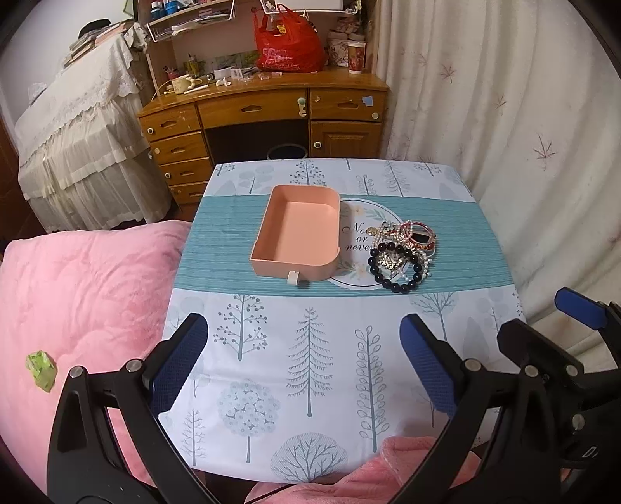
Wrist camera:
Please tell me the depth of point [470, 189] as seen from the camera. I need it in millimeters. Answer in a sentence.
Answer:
Point [470, 189] sits about 549 mm away.
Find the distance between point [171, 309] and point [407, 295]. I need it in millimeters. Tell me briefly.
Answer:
Close to 400 mm.
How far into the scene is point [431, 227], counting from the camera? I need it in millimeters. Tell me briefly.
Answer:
Maybe 445 mm.
